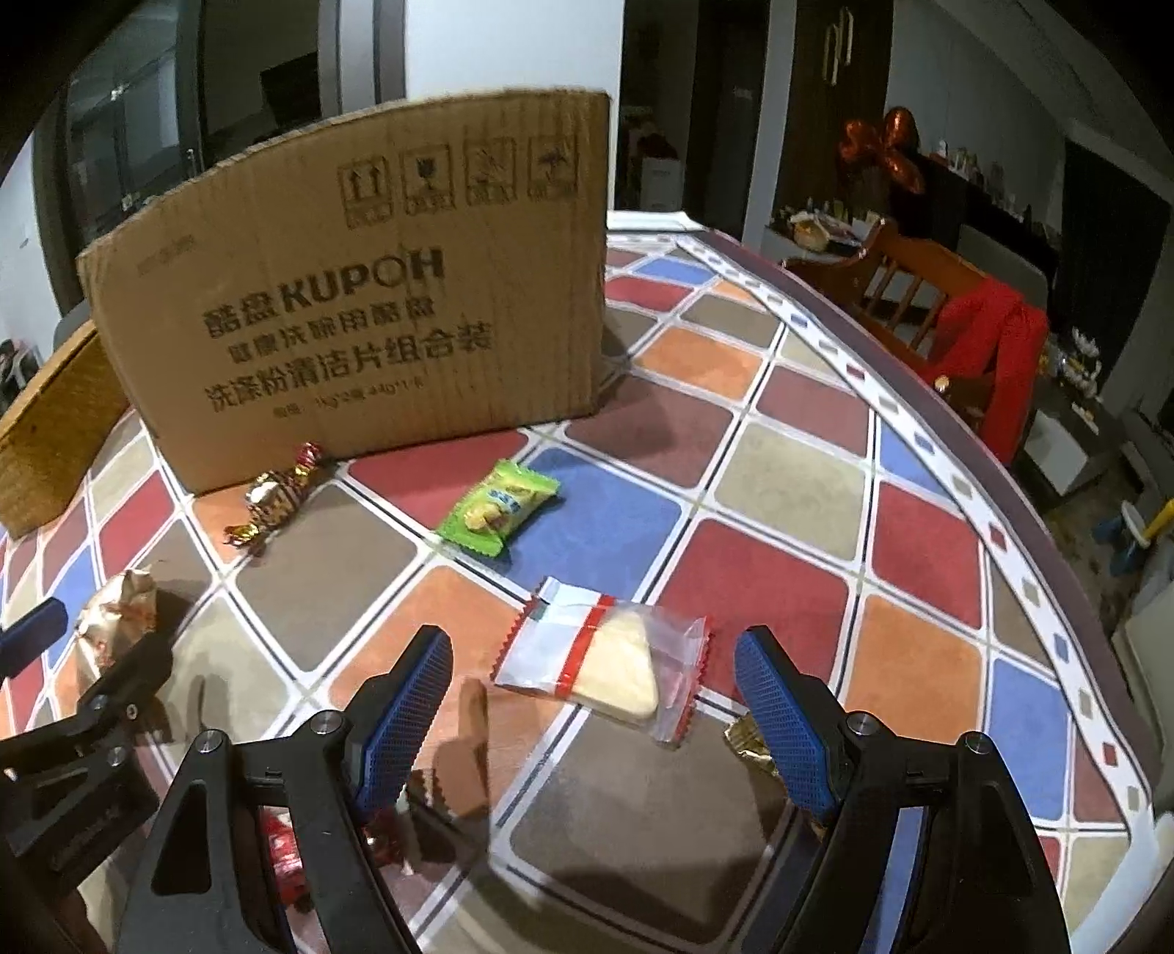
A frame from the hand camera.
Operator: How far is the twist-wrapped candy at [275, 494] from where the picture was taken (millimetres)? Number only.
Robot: 162
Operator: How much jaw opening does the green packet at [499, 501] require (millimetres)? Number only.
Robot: 24
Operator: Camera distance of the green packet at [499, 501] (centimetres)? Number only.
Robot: 16.5
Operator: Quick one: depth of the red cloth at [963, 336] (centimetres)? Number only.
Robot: 42.3
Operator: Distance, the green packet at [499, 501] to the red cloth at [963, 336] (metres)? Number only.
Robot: 0.631
